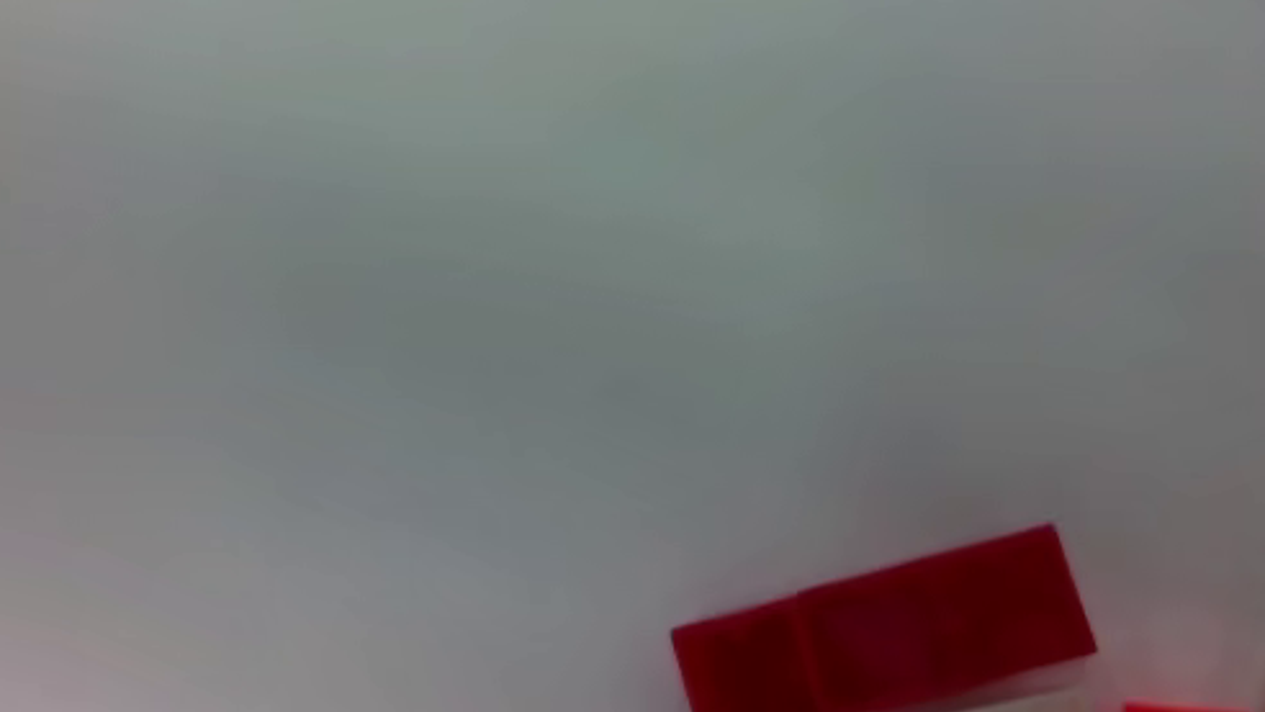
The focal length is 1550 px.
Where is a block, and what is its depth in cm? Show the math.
Location: (741, 661)
Endpoints: (686, 697), (808, 666)
Span in the image = √((808 − 686)² + (697 − 666)²) = 126 px
Real span ≈ 1.5 cm
Depth = focal length × real span / span in the image = 1550 × 1.5 / 126 = 18.5 cm
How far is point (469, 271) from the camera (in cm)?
20.4
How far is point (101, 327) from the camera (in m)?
0.20
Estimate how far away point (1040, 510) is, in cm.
20.0
